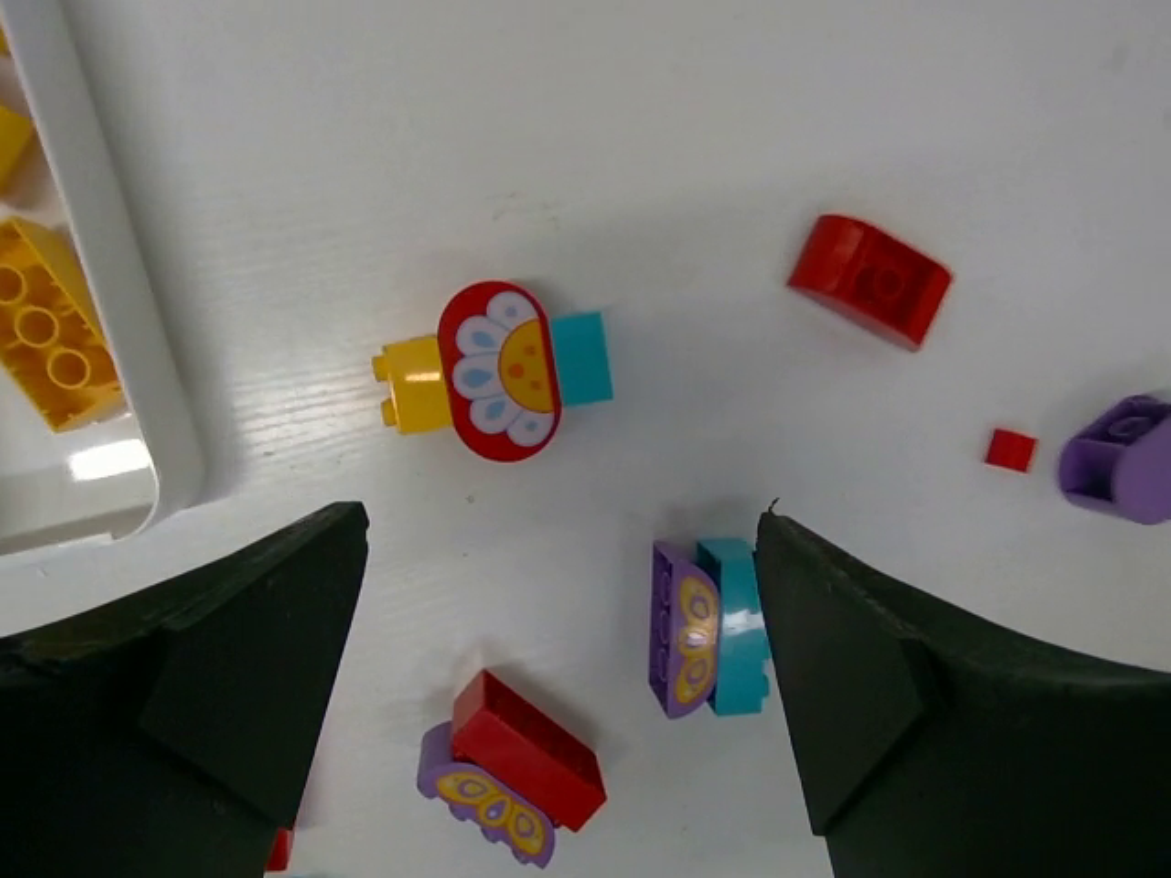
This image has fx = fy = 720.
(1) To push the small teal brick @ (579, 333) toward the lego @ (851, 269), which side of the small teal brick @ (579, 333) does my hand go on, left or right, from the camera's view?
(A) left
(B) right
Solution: (A) left
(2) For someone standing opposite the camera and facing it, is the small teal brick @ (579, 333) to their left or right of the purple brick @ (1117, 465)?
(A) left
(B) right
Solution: (B) right
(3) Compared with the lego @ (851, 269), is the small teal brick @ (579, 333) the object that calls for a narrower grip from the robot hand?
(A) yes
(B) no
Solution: (A) yes
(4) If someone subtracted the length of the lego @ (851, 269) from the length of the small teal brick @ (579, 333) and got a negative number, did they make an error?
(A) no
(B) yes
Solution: (A) no
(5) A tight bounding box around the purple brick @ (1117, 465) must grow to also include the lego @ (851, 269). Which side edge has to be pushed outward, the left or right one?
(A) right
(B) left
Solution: (B) left
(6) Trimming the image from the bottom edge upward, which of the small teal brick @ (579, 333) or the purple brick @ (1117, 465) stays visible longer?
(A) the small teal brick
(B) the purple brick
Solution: (A) the small teal brick
